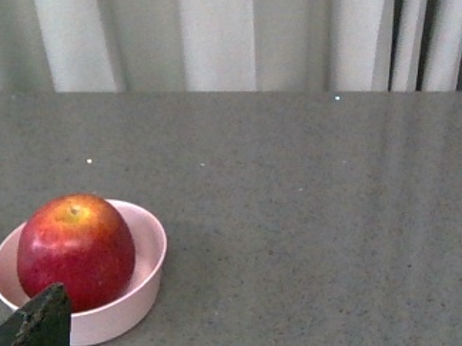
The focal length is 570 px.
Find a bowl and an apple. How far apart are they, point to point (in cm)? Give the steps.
Bowl: pixel (101, 323), depth ~ 36.7 cm
Apple: pixel (76, 244), depth ~ 36.4 cm
Offset across the image ~ 5.4 cm
Depth offset = 36.7 - 36.4 = 0.3 cm
Total distance = sqrt(offset across the image**2 + depth offset**2) = sqrt(5.4**2 + 0.3**2) = 5.4 cm
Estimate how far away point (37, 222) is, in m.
0.38
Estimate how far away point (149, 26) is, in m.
0.70
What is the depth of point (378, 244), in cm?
46.7
